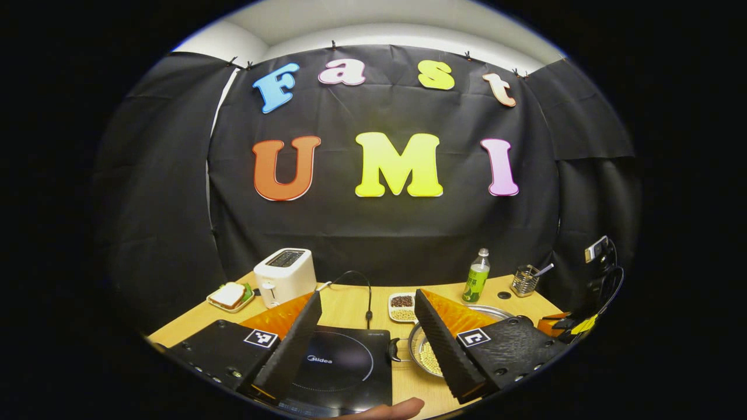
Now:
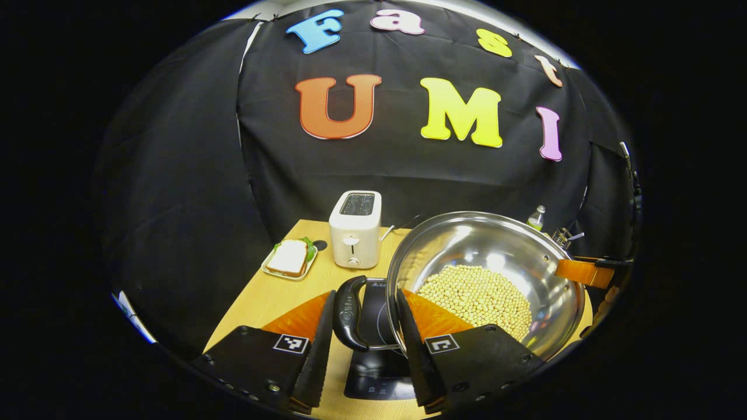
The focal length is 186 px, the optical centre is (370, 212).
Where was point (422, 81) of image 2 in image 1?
[358, 138]
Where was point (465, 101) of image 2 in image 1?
[400, 153]
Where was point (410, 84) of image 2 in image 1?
[346, 143]
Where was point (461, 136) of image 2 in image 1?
[396, 191]
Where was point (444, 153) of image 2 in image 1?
[381, 209]
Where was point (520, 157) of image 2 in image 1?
[466, 201]
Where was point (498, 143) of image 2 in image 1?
[438, 192]
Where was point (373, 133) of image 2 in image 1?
[313, 195]
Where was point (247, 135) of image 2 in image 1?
[214, 190]
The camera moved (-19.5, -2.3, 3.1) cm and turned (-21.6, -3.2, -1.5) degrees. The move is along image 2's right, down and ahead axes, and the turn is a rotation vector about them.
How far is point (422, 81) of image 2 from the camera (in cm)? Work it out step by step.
Same point in image 1: (358, 138)
Lens distortion: too large to triangulate
Depth ~ 48.7 cm
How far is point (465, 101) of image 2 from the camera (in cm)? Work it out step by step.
Same point in image 1: (400, 153)
Lens distortion: too large to triangulate
Depth ~ 51.5 cm
